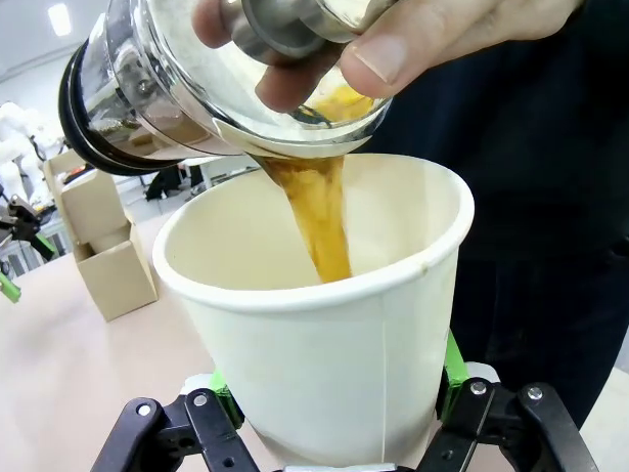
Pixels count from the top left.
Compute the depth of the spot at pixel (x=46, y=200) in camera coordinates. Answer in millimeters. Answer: 2341
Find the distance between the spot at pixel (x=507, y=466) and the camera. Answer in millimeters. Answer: 181
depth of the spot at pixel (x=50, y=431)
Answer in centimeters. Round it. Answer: 26
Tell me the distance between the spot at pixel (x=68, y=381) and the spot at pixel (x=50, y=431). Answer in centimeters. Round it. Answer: 8
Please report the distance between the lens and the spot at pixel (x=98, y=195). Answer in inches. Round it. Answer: 18
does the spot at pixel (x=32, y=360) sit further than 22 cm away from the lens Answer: Yes.
